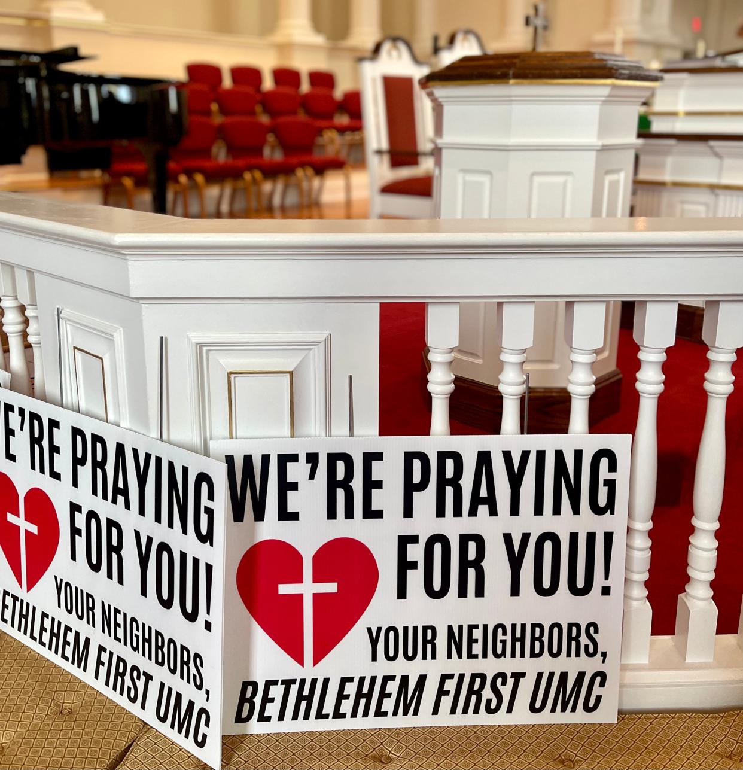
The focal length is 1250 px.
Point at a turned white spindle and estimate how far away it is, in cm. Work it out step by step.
Position in the image: (643, 474)
Endpoints: (633, 662), (655, 304)
Apparent span = √((655 - 633)² + (662 - 304)²) = 359 px
Real span ≈ 58.4 cm
Distance from the camera = focal length · real span / apparent span = 1250 · 58.4 / 359 = 203.3 cm
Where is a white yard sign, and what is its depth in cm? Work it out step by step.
Position in the image: (423, 580)
Endpoints: (227, 595), (624, 565)
Apparent span = √((624 - 227)² + (595 - 565)²) = 398 px
Real span ≈ 63.9 cm
Distance from the camera = focal length · real span / apparent span = 1250 · 63.9 / 398 = 200.7 cm
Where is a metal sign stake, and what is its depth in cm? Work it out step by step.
Position in the image: (350, 405)
Endpoints: (350, 374), (350, 435)
Apparent span = 435 - 374 = 61 px
Real span ≈ 9.8 cm
Distance from the camera = focal length · real span / apparent span = 1250 · 9.8 / 61 = 200.8 cm
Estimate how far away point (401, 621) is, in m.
2.011
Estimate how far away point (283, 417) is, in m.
1.998
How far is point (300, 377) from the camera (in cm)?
197.9
